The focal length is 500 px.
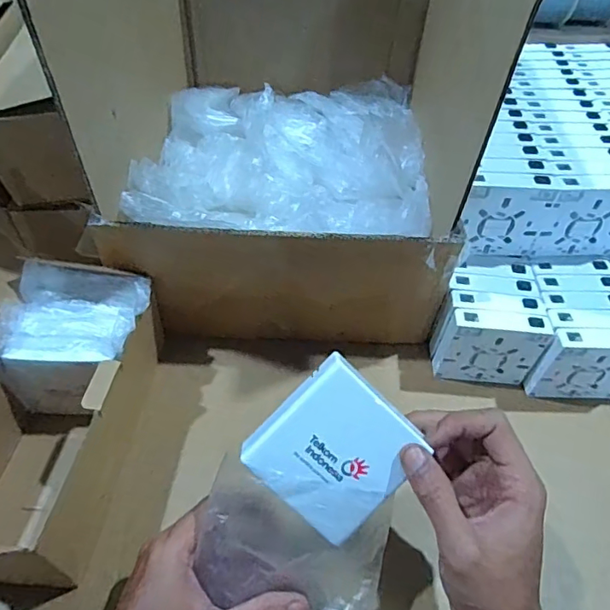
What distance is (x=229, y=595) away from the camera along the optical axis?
340 millimetres

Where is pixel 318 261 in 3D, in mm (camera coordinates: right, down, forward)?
(13, -41, 447)

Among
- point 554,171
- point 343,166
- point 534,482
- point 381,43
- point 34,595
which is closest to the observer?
point 534,482

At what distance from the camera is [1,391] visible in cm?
39.8

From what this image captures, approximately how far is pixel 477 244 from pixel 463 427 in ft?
0.71

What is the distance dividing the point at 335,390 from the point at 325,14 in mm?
447

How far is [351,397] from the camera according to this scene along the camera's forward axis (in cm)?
31.4

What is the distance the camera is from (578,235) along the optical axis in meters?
0.48

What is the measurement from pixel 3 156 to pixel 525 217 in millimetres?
471

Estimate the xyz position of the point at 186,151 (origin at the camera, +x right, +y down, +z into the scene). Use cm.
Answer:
(-12.4, -16.3, 51.6)

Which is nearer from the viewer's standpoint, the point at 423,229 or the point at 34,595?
the point at 34,595

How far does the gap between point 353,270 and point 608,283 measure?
25.1 centimetres

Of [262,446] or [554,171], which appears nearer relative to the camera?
[262,446]

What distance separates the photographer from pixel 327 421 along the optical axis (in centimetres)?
31.5

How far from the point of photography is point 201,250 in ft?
1.42

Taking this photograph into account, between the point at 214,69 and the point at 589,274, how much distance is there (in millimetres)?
465

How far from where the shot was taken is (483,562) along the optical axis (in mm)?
284

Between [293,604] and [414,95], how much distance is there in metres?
0.53

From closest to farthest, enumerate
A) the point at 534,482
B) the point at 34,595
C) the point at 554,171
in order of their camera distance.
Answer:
1. the point at 534,482
2. the point at 34,595
3. the point at 554,171

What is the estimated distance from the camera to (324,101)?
0.58 m

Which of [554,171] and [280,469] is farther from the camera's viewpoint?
[554,171]

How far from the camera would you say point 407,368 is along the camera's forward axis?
0.51 meters

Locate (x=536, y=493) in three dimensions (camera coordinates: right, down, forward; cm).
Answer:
(13.6, 10.8, 30.6)
